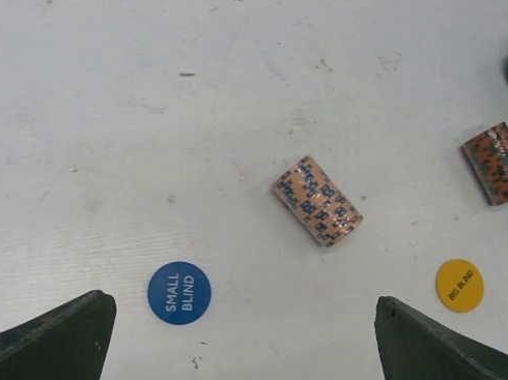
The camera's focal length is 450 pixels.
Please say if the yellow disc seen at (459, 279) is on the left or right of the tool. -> right
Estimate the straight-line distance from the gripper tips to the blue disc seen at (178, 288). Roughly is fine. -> 8 in
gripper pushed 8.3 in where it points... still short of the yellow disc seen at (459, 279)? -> no
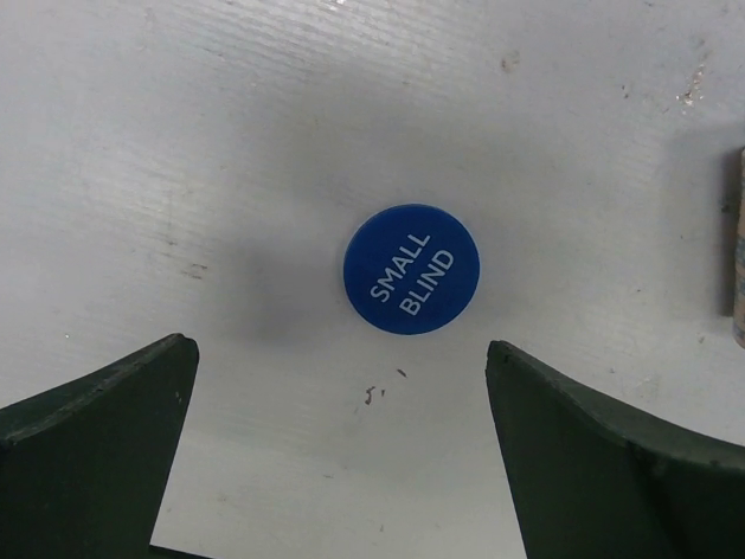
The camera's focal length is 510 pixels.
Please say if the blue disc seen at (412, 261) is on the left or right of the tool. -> right
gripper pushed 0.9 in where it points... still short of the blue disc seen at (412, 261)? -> yes
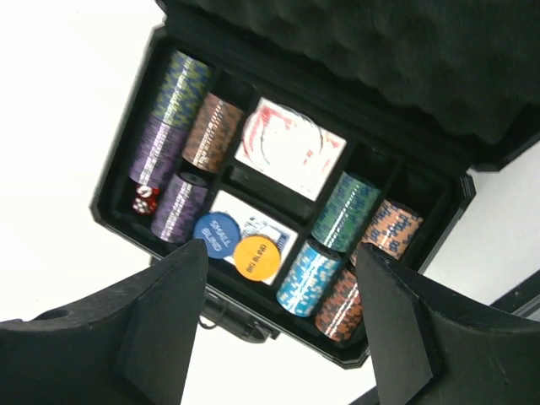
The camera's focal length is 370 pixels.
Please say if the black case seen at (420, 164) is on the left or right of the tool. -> right
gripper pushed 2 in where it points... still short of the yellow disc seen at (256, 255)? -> yes
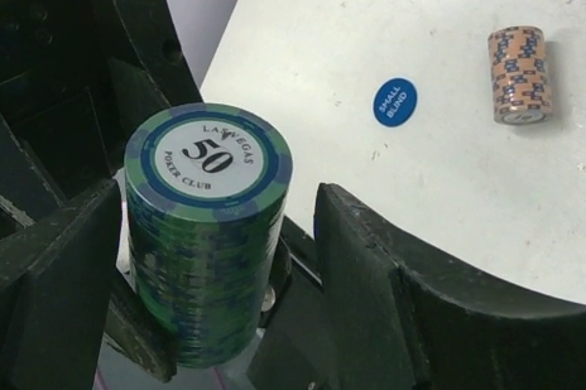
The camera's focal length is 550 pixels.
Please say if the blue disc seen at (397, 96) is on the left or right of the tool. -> right
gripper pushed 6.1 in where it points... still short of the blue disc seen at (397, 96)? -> yes
